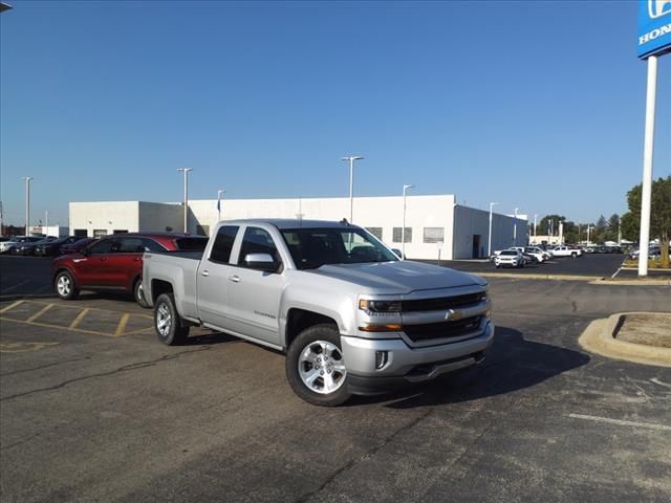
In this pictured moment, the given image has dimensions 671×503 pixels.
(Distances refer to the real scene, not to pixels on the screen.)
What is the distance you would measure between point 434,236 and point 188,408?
50895 mm

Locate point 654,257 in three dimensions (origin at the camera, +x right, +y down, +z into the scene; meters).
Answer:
(30.01, 0.54, 49.66)

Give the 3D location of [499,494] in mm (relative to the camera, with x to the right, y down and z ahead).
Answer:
(1089, 1610, 3504)

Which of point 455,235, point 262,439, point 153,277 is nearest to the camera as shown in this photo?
point 262,439

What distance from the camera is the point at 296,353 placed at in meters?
5.34

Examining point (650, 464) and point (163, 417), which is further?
point (163, 417)

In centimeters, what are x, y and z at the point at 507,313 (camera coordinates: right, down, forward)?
(395, 143, 1209)

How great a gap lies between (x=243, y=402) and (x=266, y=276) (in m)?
1.38

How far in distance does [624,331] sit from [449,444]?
239 inches

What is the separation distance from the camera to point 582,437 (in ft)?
14.7

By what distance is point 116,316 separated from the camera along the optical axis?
1086 cm

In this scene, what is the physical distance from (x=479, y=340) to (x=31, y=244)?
42803 millimetres

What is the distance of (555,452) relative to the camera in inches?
164

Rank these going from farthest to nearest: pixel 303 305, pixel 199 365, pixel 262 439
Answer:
pixel 199 365
pixel 303 305
pixel 262 439

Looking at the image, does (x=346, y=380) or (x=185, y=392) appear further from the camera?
(x=185, y=392)

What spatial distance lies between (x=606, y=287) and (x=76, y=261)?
17938mm

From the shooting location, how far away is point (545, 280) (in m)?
24.7

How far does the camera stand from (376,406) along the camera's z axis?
5270mm

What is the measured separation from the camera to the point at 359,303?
4.74 m

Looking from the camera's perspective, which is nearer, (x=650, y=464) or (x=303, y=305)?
(x=650, y=464)

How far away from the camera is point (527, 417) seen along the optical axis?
16.2ft

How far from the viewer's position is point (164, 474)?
12.7ft

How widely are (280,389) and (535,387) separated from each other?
2.86 metres
